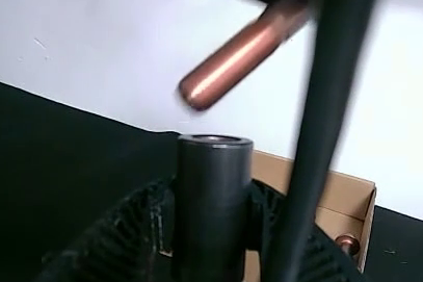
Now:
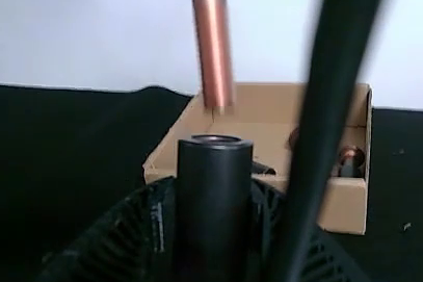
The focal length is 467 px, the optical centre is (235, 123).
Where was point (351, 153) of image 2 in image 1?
[348, 241]
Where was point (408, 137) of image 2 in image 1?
[401, 240]
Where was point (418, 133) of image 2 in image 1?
[410, 239]
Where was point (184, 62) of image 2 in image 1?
[209, 118]
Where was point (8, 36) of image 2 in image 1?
[54, 53]
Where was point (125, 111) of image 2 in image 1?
[143, 148]
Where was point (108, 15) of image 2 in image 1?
[153, 59]
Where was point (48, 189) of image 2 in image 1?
[61, 203]
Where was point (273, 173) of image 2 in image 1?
hidden
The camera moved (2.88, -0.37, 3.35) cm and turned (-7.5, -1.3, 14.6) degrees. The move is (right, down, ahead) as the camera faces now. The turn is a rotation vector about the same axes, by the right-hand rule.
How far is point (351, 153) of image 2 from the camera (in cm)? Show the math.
Match in image 1: (348, 241)
Lens distortion: small
Without the rotation = (348, 241) rotated by (7.5, 1.3, -14.6) degrees = (375, 146)
Parallax in x = 375 − 351 = 24 px
Pixels from centre = 375 − 235 = 140 px
Depth = (focal length × move right − pixels from centre × move ahead) / parallax = (467 × 2.88 − 140 × 3.35) / 24 = (1344.96 − 469) / 24 = 875.96 / 24 = 36.5 cm
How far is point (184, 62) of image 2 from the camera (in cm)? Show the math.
Match in image 1: (209, 118)
Lens distortion: small
Without the rotation = (209, 118) rotated by (7.5, 1.3, -14.6) degrees = (211, 63)
Parallax in x = 211 − 184 = 27 px
Pixels from centre = 211 − 235 = -24 px
Depth = (focal length × move right − pixels from centre × move ahead) / parallax = (467 × 2.88 − (-24) × 3.35) / 27 = (1344.96 − (-80.4)) / 27 = 1425.36 / 27 = 52.8 cm
